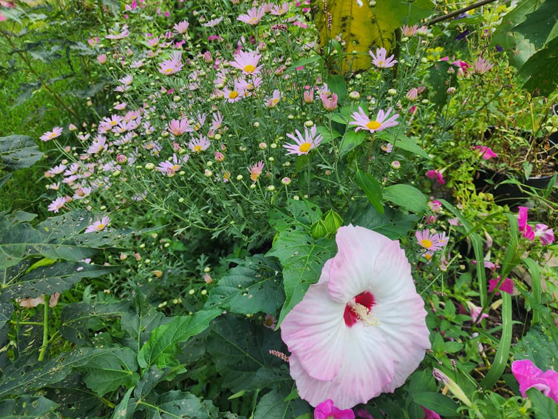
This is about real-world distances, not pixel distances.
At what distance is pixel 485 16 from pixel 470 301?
4.24ft

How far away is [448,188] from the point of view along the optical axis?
5.38ft

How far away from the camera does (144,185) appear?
1102 millimetres

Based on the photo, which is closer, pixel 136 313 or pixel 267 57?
pixel 136 313

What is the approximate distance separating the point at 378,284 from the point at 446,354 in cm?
52

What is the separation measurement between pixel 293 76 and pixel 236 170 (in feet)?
1.28

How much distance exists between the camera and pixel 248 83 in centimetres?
114

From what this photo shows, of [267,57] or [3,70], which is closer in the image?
[267,57]

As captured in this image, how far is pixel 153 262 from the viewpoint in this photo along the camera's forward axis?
1.21 m

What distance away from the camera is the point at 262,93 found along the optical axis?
3.89 feet

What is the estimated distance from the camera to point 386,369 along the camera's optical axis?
573mm

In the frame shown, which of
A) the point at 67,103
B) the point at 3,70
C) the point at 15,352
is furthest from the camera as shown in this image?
the point at 67,103

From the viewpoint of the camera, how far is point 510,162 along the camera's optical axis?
1.63 metres

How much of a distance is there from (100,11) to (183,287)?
5.98 feet

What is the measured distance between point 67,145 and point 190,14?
4.17ft

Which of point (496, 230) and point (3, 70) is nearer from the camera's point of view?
point (496, 230)

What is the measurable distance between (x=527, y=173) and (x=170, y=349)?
150cm

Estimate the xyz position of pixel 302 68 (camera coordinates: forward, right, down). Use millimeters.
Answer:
(1469, 99, -595)

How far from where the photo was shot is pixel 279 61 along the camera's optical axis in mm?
1259

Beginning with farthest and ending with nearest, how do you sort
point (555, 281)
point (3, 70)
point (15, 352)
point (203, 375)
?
point (3, 70) > point (555, 281) > point (203, 375) > point (15, 352)

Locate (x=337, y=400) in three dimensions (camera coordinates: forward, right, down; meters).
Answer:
(0.58, 0.10, 0.32)

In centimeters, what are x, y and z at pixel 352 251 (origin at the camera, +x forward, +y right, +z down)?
(57, 12, 7)

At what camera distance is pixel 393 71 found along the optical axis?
1.12m
